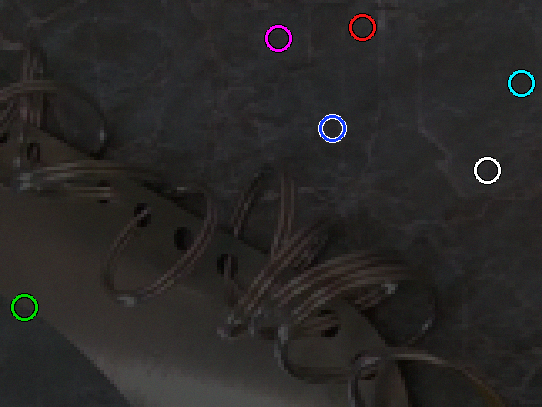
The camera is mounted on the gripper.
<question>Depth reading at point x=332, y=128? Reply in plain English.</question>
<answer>Looks like 10.7 centimeters.</answer>
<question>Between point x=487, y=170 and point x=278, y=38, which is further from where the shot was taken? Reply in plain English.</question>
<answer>Point x=278, y=38 is deeper.</answer>
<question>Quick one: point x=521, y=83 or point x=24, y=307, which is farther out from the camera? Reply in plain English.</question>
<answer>Point x=24, y=307 sits farther back.</answer>
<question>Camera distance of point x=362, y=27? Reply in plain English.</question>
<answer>About 10.5 centimeters from the camera.</answer>
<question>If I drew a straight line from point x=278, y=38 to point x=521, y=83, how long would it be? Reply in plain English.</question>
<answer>I'd say 4.0 centimeters.</answer>
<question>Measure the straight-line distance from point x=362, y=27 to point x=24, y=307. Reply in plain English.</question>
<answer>approx 8.5 centimeters</answer>
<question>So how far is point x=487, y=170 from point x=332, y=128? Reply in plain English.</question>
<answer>Looks like 2.5 centimeters.</answer>
